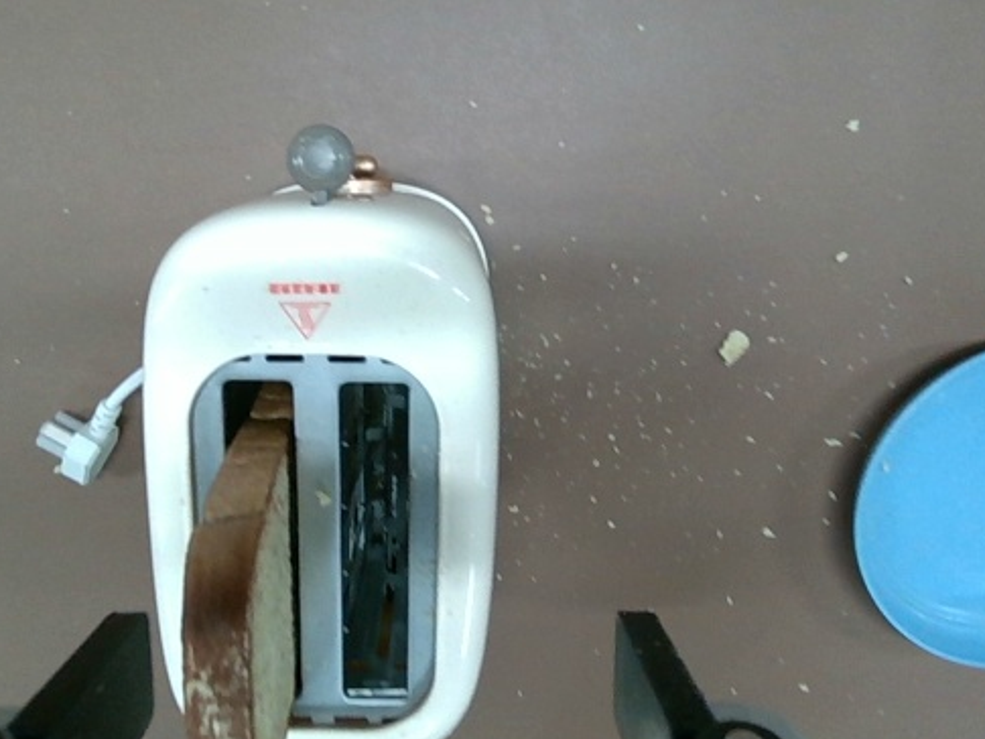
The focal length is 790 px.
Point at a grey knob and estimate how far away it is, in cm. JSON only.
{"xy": [321, 155], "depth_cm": 27.7}
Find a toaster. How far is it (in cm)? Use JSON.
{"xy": [336, 287], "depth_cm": 26.7}
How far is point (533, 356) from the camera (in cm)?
44.0
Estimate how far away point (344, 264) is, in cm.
26.7
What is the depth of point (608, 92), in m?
0.410
